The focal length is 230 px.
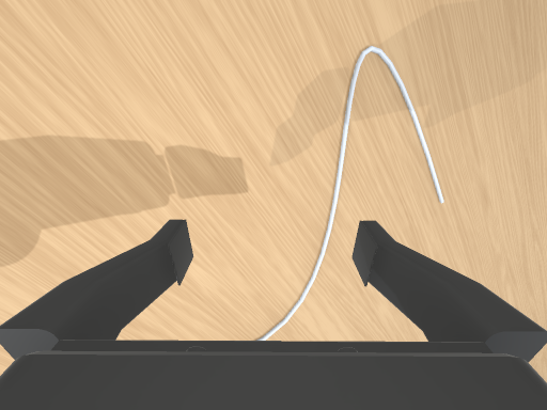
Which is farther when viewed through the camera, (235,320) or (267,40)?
(235,320)

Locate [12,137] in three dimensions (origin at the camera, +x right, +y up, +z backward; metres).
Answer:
(-0.138, 0.036, -0.120)

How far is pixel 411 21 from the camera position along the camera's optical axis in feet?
0.616

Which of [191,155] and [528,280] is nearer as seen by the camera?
[191,155]

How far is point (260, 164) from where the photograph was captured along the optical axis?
0.170m

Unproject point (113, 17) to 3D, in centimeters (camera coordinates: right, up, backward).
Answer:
(-8.7, 10.2, -12.3)

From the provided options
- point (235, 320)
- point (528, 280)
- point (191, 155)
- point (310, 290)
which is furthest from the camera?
point (528, 280)

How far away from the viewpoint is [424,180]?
0.234m

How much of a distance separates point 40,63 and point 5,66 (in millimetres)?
14

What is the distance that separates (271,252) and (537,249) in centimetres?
44.4

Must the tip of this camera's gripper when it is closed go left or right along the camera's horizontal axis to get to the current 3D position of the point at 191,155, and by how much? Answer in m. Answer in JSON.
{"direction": "left", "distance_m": 0.054}

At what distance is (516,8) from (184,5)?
1.038 ft

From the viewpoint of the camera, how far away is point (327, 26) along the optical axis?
0.540 feet

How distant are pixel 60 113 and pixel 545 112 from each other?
0.483m

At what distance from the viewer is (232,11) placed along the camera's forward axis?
142 mm

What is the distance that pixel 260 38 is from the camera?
0.151 m

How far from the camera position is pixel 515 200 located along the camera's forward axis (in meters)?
0.301

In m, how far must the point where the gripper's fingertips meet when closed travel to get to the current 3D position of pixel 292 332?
0.150

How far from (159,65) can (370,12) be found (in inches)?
6.29

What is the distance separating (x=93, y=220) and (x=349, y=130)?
0.196m

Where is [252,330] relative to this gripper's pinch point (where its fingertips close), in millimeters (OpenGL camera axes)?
(-18, -94, -89)

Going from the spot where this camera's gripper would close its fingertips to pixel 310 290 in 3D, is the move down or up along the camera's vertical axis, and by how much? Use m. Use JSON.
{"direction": "down", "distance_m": 0.064}

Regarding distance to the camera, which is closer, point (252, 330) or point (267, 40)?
point (267, 40)

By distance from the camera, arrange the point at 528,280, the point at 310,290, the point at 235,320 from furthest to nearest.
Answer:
the point at 528,280 → the point at 310,290 → the point at 235,320

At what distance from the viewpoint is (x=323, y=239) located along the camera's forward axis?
20.6cm

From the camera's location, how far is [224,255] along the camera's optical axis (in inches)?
6.94

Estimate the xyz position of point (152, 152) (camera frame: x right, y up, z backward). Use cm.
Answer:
(-7.7, 3.3, -14.4)
